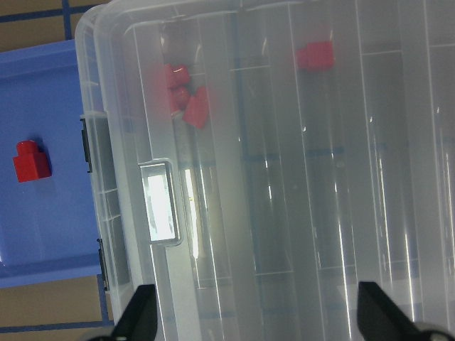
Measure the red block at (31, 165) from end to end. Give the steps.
True size ≈ 6.1 cm
Opposite edges: (26, 140), (35, 180)
Size in the image = √((35 − 26)² + (180 − 140)²) = 41 px
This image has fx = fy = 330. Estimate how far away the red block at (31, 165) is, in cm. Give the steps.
Distance from the camera = focal length × true size / size in the image = 330 × 6.1 / 41 = 49.1 cm
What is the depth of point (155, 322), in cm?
14.4
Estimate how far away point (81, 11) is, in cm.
47.1
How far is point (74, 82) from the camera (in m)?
0.480
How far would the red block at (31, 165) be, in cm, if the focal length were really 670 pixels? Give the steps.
Distance from the camera = focal length × true size / size in the image = 670 × 6.1 / 41 = 99.7 cm
